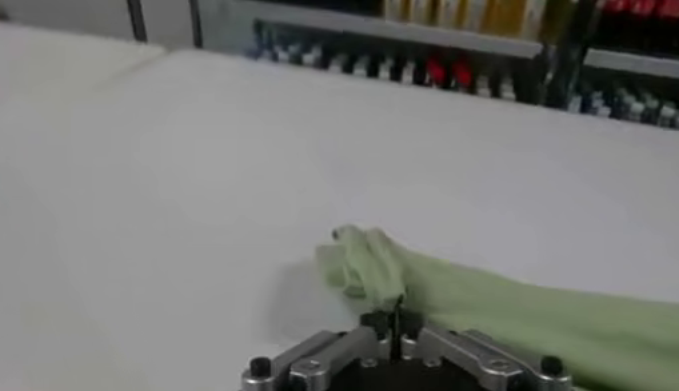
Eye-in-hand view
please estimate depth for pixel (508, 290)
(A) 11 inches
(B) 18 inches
A
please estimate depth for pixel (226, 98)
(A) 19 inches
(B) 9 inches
A
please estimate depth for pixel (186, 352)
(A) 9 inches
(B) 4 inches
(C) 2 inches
A
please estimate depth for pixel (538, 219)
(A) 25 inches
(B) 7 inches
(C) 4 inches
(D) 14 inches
D
